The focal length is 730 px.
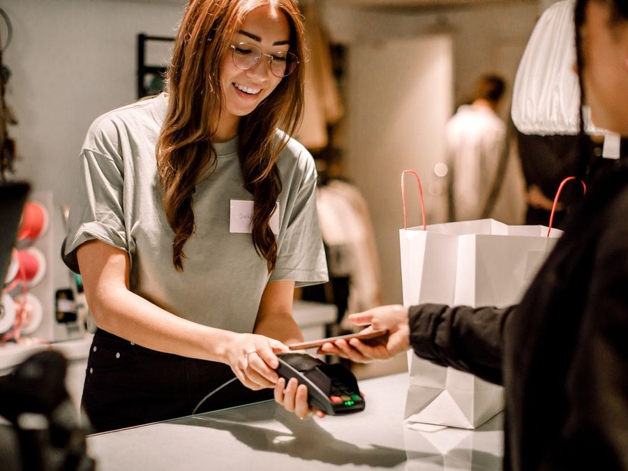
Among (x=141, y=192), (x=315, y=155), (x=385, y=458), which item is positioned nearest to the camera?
(x=385, y=458)

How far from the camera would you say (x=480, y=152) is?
438 cm

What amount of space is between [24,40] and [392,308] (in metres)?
2.33

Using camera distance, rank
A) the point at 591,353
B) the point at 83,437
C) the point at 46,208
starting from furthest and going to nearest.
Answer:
the point at 46,208
the point at 83,437
the point at 591,353

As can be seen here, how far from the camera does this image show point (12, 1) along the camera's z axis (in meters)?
2.82

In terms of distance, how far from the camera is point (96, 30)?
9.94 ft

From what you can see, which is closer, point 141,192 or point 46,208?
point 141,192

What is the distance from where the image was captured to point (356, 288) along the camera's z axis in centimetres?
393

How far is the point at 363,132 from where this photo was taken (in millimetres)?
4901

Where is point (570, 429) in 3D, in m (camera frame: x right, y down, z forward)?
(0.21, 0.16, 0.61)

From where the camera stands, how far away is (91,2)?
301 centimetres

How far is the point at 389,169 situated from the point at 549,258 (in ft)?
13.7

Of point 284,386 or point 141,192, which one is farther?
point 141,192

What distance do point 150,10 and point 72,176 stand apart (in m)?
0.81

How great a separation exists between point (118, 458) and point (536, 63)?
109cm

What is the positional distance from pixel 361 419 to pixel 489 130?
3429 millimetres

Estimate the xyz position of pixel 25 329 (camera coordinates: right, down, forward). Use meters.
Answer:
(-1.09, 0.36, 2.71)

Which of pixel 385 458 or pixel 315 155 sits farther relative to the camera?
pixel 315 155

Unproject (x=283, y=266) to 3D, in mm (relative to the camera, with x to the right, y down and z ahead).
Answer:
(-64, 66, 1535)

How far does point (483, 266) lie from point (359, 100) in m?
3.77

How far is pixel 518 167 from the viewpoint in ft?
15.7

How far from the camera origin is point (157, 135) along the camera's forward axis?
140cm

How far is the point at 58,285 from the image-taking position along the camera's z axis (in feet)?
9.52
